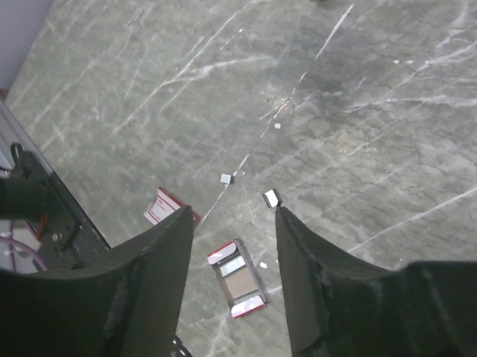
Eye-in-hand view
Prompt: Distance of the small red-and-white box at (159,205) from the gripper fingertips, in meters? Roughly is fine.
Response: Around 0.22 metres, I'd say.

